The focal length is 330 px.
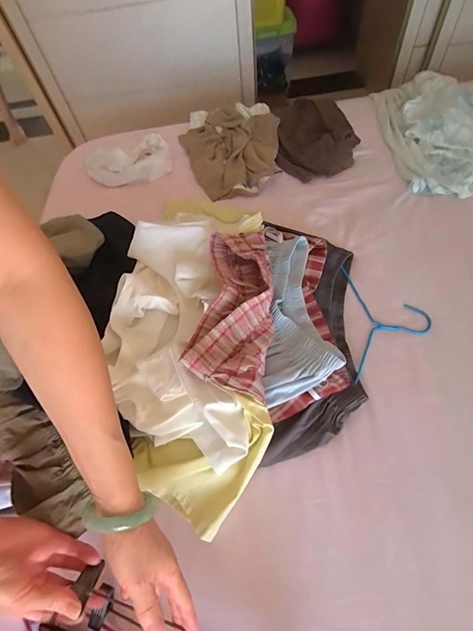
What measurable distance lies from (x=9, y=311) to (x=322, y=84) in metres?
2.320

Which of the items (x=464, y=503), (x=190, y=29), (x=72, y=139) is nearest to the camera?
(x=464, y=503)

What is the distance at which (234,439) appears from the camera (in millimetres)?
434

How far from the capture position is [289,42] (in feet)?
5.321

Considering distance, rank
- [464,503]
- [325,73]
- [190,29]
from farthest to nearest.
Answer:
[325,73], [190,29], [464,503]

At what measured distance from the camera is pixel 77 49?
3.794 feet

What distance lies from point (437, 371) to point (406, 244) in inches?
9.78

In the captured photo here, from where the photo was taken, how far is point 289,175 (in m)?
0.810

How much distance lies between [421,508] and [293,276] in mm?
385

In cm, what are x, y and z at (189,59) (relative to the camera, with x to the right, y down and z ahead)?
(-17.4, -94.8, 122.3)

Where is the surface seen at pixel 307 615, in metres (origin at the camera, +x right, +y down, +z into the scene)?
(0.084, 0.357, 0.393)

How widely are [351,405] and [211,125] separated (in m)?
0.828

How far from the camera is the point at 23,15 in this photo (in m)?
1.034

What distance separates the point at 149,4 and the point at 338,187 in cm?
93.0

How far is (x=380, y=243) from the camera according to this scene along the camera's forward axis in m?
0.654

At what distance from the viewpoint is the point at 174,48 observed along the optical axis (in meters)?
1.201

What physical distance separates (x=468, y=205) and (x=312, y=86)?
67.39 inches

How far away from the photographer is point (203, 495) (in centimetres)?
45.3

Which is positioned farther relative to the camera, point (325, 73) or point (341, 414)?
point (325, 73)

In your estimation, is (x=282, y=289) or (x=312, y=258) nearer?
(x=282, y=289)

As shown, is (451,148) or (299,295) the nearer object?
(299,295)

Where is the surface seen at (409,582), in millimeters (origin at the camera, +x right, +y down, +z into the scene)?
(209, 323, 399)

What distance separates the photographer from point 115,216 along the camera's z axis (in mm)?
740
